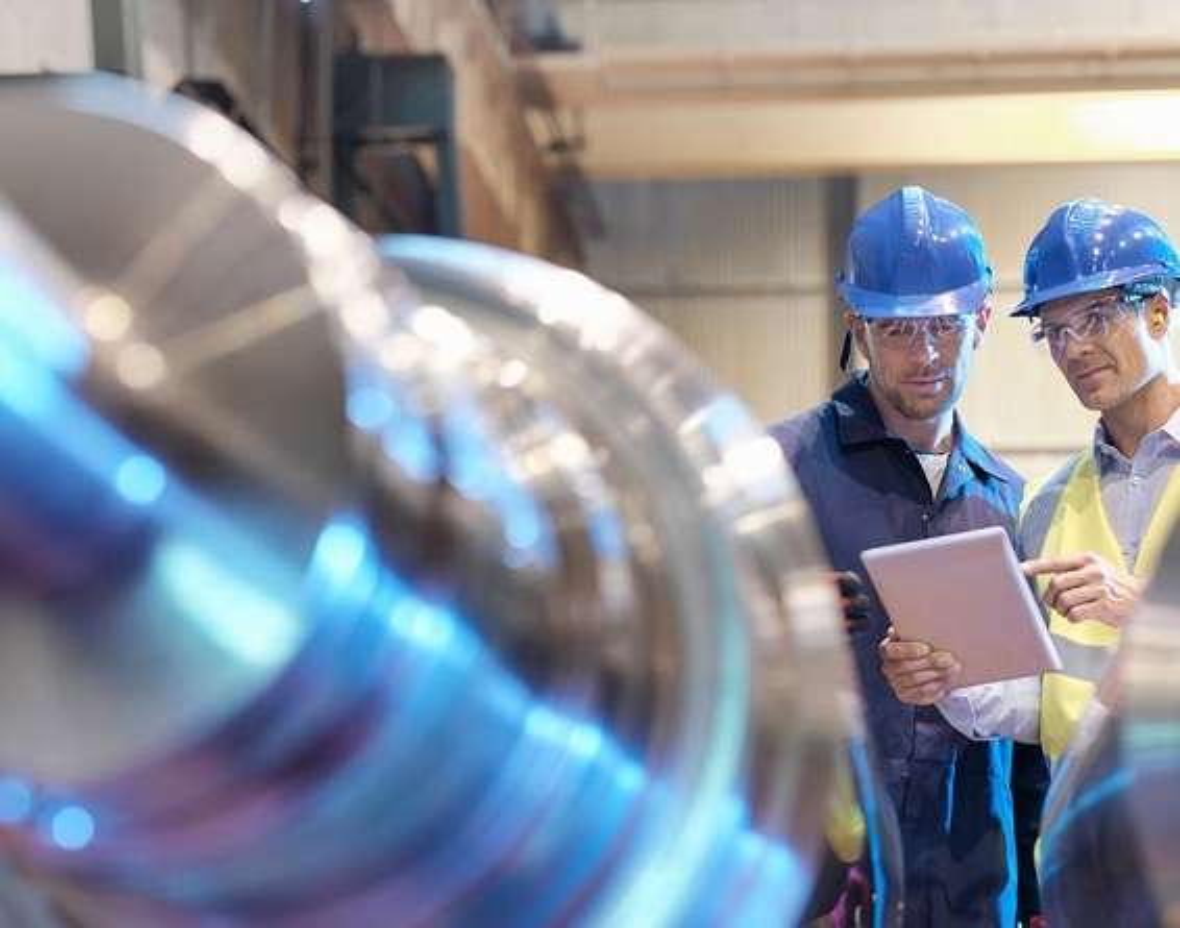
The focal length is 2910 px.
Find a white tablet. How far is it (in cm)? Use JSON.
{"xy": [966, 603], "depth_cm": 362.4}
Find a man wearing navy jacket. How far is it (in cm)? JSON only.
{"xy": [916, 495], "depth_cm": 418.1}
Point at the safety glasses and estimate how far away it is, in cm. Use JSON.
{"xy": [920, 330], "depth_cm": 425.3}
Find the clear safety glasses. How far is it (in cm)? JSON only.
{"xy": [1087, 322], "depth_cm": 420.5}
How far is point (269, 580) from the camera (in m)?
1.936
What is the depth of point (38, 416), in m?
1.916
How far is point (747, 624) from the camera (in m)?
2.061
